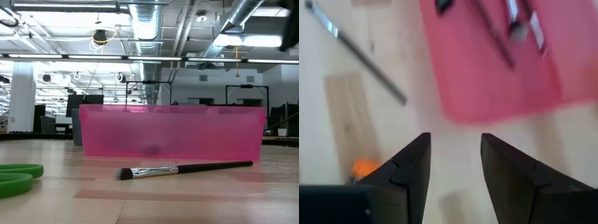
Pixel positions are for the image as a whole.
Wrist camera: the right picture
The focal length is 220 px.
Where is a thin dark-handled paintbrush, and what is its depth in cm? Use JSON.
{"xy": [355, 49], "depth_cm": 23.9}
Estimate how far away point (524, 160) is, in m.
0.074
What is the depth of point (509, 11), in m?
0.282
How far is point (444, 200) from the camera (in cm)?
23.4
